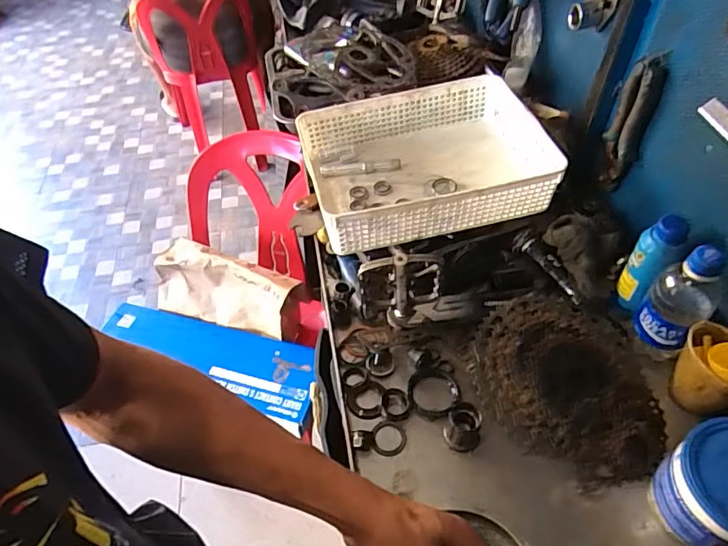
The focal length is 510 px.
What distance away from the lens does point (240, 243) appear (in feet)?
6.483

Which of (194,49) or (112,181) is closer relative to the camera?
(194,49)

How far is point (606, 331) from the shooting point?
0.634 meters

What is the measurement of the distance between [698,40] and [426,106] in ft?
1.208

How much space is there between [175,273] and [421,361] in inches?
27.21

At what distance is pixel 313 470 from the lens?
415mm

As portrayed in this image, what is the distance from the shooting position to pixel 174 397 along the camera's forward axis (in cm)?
40.0

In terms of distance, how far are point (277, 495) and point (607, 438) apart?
0.346 metres

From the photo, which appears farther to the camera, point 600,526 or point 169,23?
point 169,23

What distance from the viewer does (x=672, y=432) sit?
1.835 ft

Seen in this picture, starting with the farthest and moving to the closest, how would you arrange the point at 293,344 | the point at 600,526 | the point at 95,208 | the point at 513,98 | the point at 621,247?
the point at 95,208 > the point at 293,344 > the point at 513,98 > the point at 621,247 > the point at 600,526

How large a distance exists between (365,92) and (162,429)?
0.615 m

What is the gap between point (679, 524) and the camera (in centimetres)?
47.7

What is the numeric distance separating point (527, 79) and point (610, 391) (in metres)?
0.521

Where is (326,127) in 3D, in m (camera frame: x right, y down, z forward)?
(-0.059, -0.230, 0.802)

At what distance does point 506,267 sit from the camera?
70.1cm

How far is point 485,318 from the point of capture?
63.9cm

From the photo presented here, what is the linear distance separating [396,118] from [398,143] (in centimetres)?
4.1

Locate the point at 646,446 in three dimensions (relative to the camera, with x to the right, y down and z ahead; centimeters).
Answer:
(29.3, 18.0, 54.0)

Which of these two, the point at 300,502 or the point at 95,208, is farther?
the point at 95,208

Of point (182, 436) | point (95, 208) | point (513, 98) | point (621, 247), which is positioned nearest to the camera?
point (182, 436)

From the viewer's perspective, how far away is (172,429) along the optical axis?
0.402 m

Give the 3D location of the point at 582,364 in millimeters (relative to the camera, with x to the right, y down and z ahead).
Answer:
(245, 102, 581)
